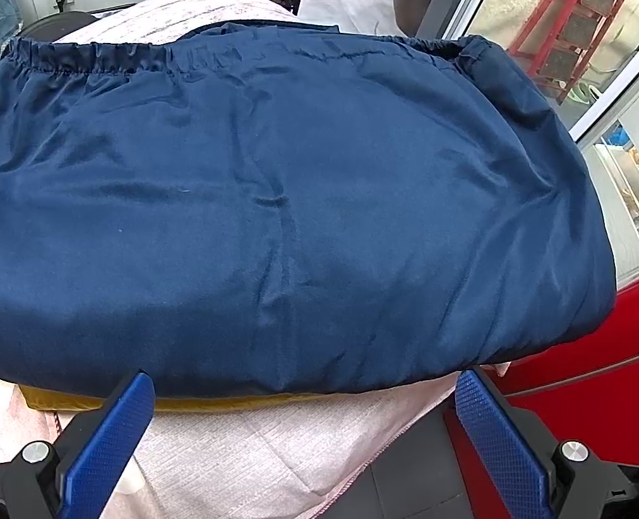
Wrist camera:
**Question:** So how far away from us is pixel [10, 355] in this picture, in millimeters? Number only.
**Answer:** 171

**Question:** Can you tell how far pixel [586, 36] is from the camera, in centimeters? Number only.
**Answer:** 148.8

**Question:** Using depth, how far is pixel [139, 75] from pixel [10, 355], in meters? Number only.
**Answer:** 0.209

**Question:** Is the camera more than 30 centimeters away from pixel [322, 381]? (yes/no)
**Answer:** no

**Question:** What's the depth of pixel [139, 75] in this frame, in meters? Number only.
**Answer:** 0.238

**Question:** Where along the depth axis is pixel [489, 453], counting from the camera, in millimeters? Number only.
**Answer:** 90

